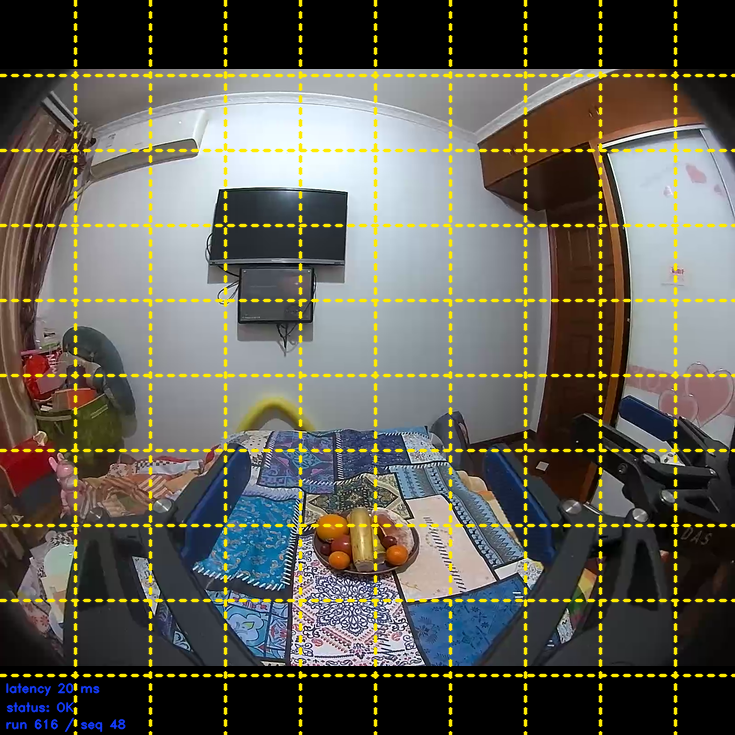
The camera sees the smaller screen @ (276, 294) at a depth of 4.4 ft.
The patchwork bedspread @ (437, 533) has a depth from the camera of 1.6 ft.
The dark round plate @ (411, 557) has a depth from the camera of 1.4 ft.
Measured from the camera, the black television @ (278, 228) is 4.3 ft away.
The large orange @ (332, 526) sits 1.5 ft from the camera.
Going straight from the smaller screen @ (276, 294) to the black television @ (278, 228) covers 1.2 ft.
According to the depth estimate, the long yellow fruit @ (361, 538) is 1.3 ft from the camera.
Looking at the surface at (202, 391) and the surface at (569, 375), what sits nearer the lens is the surface at (202, 391).
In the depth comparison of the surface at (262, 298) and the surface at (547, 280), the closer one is the surface at (262, 298).
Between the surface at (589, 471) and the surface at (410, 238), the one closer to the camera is the surface at (589, 471).
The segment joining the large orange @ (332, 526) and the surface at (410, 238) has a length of 5.2 ft.
